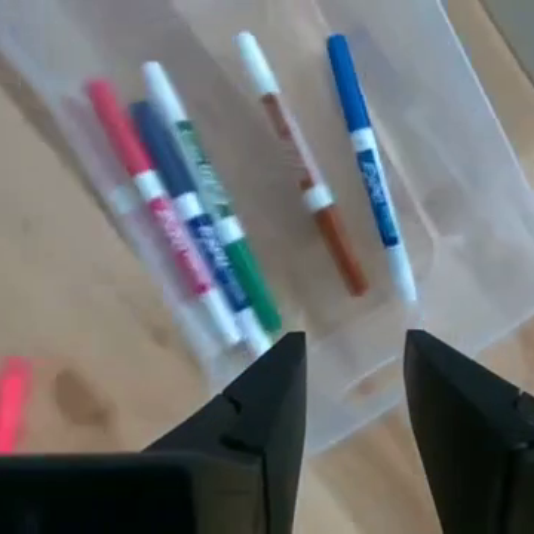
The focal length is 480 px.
Which side, right or left, should the arm veer to avoid clipping the pink marker at pixel x=116, y=120?
right
Suppose something hits the pink marker at pixel x=116, y=120 on the side next to the green marker at pixel x=214, y=198. Does the pink marker at pixel x=116, y=120 move left or right in the image?
left
